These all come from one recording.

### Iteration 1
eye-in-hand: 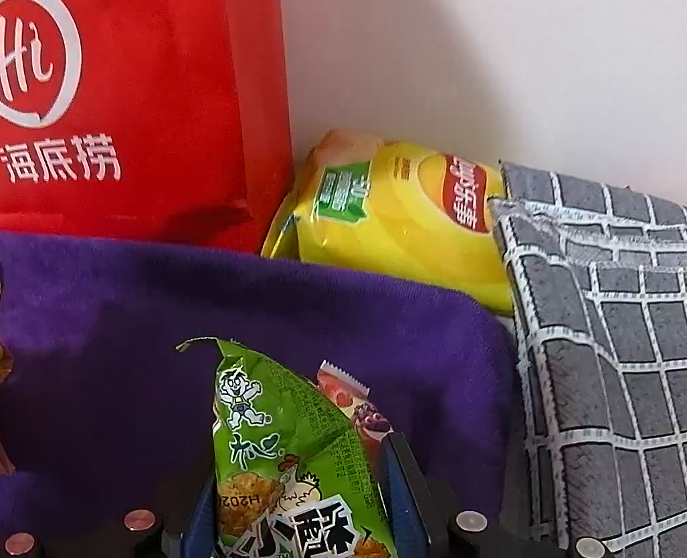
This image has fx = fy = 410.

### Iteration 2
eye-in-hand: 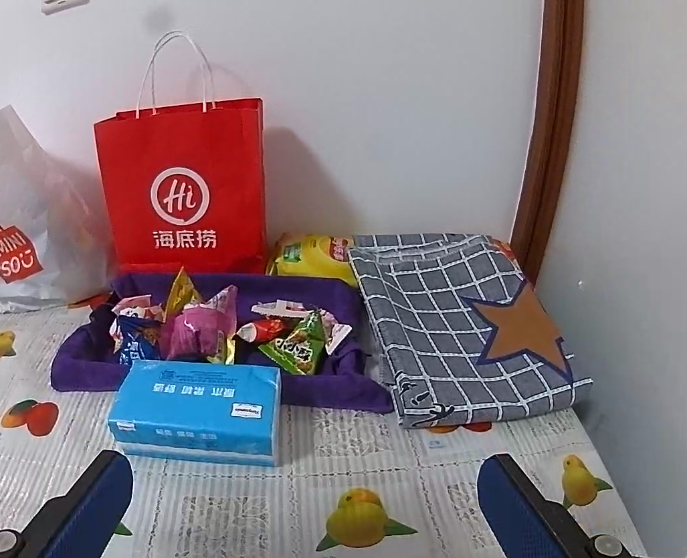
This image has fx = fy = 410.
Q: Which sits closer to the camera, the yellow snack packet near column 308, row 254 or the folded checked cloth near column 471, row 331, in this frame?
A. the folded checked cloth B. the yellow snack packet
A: A
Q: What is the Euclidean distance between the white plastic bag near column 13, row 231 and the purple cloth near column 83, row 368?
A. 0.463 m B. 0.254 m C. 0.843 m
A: B
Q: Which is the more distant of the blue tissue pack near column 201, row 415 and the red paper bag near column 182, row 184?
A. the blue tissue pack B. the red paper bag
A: B
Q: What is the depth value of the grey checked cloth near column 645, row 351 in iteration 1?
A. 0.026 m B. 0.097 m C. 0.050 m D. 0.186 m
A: D
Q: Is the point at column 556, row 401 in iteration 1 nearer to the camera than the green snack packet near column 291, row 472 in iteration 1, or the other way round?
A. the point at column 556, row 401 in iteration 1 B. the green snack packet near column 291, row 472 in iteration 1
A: B
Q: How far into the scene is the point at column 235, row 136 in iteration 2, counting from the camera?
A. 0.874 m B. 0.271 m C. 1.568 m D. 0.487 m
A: D
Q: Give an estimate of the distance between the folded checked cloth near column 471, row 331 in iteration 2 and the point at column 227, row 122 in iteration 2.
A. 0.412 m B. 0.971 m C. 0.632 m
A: A
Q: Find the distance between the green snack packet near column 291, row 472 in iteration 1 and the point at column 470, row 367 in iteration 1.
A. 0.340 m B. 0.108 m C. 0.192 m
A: B
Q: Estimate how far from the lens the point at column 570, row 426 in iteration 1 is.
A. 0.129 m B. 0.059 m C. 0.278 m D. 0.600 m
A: A
